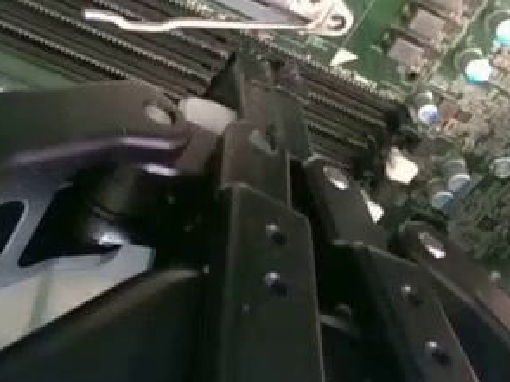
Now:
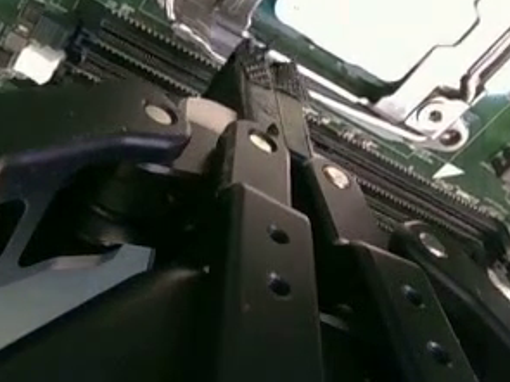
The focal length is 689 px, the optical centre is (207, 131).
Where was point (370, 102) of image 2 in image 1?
out of view
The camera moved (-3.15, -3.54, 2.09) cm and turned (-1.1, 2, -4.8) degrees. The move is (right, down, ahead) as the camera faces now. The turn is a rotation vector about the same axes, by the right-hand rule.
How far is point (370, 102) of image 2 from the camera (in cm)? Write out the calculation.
In image 1: out of view, so can't triangulate
Estimated depth ~ 17.7 cm
